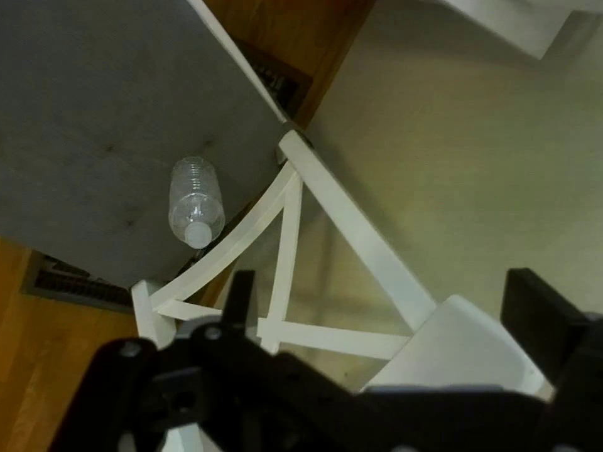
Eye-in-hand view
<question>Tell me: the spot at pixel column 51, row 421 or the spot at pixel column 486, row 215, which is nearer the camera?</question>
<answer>The spot at pixel column 486, row 215</answer>
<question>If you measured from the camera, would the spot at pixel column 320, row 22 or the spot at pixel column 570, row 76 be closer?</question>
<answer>The spot at pixel column 570, row 76</answer>
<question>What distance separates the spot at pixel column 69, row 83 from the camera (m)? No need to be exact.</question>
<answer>0.55 m</answer>
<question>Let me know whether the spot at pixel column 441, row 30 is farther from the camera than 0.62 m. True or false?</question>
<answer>True</answer>
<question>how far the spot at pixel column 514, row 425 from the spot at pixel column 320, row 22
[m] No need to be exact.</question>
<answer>1.10 m</answer>
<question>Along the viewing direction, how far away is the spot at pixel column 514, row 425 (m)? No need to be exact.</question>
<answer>0.09 m</answer>
